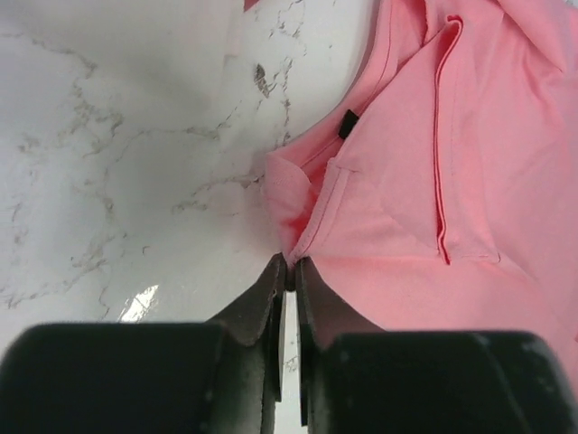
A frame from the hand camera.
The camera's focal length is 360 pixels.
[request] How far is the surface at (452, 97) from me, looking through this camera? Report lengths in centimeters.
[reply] 22.9 cm
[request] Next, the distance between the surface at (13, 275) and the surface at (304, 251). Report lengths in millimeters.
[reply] 120 mm
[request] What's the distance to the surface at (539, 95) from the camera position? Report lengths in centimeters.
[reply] 30.4 cm
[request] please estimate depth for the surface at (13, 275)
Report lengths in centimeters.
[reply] 13.1 cm
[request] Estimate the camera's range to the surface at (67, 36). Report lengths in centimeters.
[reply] 9.6 cm
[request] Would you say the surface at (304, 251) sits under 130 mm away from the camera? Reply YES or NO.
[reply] NO
